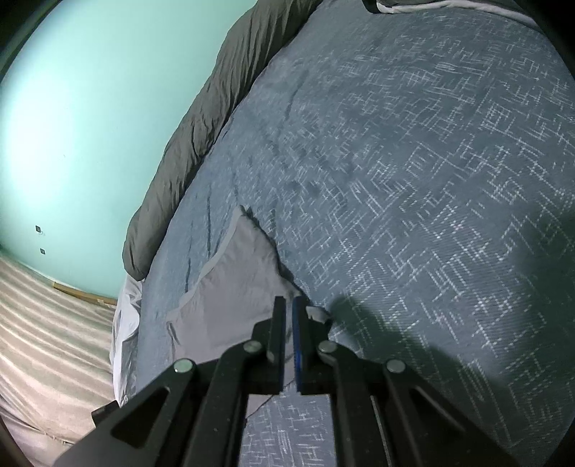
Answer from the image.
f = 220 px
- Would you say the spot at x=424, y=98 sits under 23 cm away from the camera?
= Yes
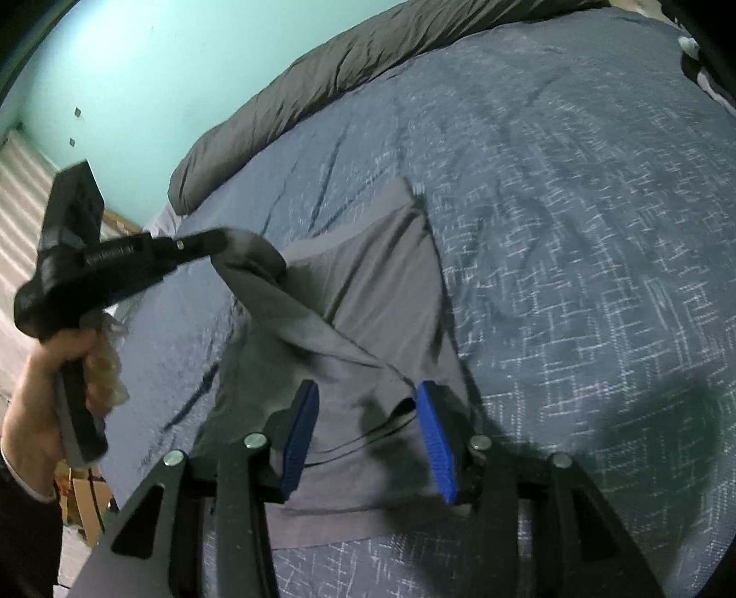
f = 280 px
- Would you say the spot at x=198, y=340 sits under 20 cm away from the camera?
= No
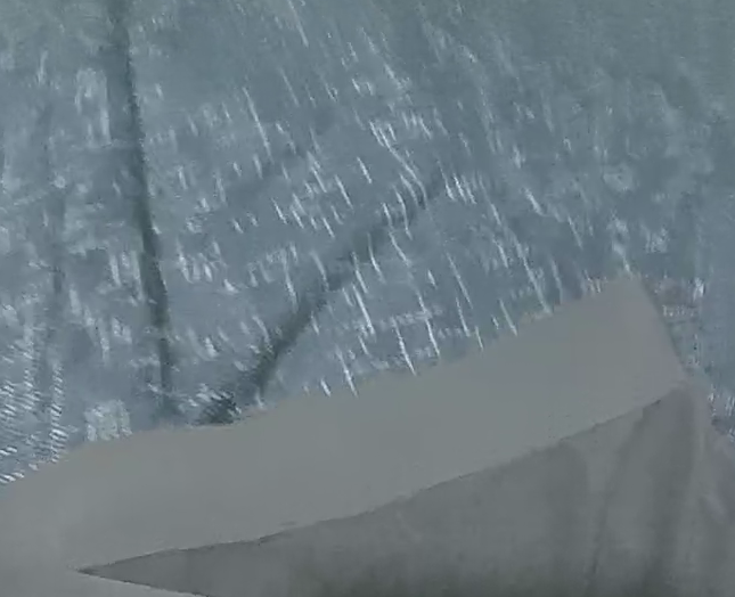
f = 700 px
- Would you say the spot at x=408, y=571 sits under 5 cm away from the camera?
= No
